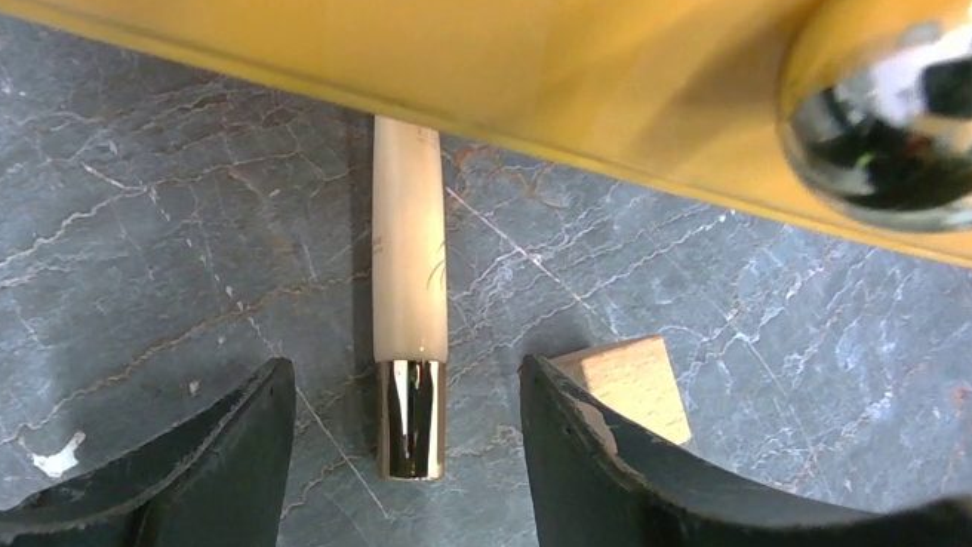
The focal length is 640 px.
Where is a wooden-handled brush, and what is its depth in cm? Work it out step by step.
Location: (411, 263)
Opposite edges: (373, 299), (447, 297)
Size in pixels = √((447 - 373)² + (299 - 297)²) = 74 px
True size ≈ 1.9 cm
Distance = focal length × true size / size in pixels = 640 × 1.9 / 74 = 16.4 cm
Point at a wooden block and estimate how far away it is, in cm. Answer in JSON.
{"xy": [621, 381], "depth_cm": 16.7}
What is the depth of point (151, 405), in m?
0.146
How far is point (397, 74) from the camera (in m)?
0.061
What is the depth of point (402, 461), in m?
0.157
